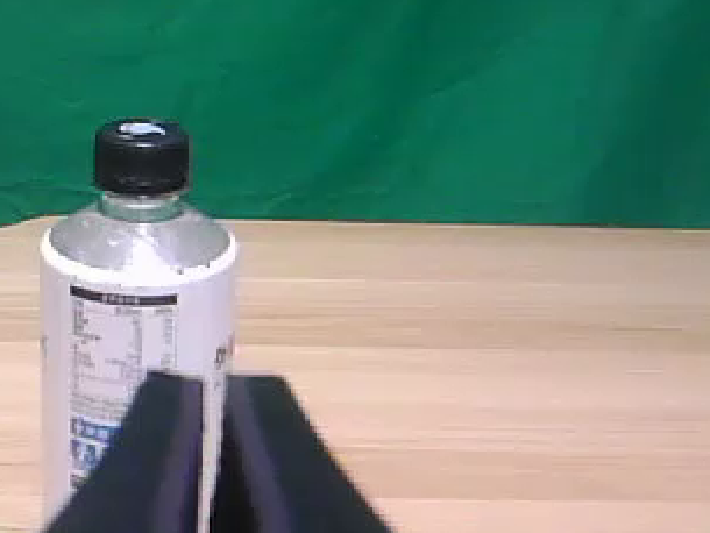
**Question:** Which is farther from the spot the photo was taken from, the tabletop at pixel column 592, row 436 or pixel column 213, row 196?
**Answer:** Pixel column 213, row 196, by depth.

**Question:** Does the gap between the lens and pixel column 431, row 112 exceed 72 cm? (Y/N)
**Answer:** Y

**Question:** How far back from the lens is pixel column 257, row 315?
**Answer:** I'd say 67 cm.

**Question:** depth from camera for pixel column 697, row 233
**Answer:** The depth is 86 cm.

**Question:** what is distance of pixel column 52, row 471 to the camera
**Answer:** About 39 cm from the camera.

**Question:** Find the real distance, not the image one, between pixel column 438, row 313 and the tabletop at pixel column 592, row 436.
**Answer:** It comes to 14 cm.

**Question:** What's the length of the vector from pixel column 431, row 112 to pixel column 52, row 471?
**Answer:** Somewhere around 58 cm.

